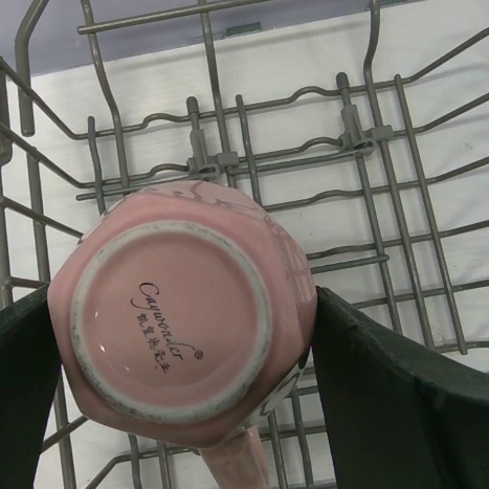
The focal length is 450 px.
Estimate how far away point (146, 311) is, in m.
0.103
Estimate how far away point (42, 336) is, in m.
0.122
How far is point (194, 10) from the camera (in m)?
0.228
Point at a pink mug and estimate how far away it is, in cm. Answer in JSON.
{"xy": [180, 299], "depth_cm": 10.3}
